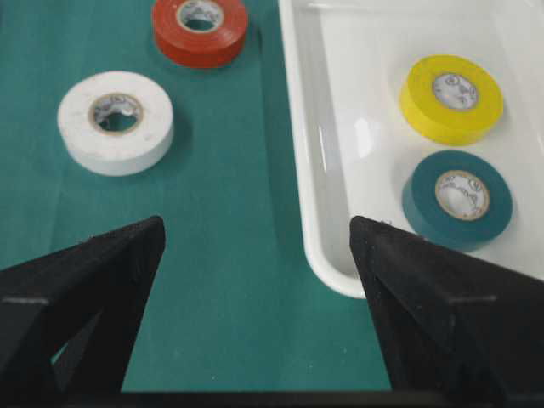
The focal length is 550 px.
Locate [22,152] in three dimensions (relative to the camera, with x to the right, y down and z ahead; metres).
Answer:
(-0.164, -0.040, 0.369)

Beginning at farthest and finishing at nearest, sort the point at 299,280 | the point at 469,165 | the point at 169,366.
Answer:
the point at 469,165 → the point at 299,280 → the point at 169,366

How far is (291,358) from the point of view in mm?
325

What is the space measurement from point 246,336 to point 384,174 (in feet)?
0.497

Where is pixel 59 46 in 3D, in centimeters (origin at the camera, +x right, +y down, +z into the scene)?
(-15.6, -12.5, 41.4)

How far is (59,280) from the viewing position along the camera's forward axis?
0.100 metres

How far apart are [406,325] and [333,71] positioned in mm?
333

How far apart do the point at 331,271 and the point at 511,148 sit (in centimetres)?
19.7

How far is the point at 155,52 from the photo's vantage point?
1.385ft

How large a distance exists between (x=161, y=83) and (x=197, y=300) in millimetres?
170

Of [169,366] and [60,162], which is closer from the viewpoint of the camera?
[169,366]

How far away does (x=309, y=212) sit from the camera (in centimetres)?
32.8

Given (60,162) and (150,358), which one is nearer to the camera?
(150,358)

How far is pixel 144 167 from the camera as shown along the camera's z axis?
0.371m

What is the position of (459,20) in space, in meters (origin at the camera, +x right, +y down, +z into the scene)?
(0.164, -0.165, 0.473)

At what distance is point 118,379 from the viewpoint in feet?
0.405

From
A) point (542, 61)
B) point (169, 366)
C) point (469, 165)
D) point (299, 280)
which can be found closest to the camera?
point (169, 366)

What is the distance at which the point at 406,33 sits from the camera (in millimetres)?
459

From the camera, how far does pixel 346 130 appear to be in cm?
40.4

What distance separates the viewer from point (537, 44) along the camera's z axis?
43.6 cm

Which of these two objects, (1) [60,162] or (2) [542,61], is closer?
(1) [60,162]

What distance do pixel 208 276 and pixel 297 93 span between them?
0.432ft

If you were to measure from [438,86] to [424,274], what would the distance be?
0.340 metres
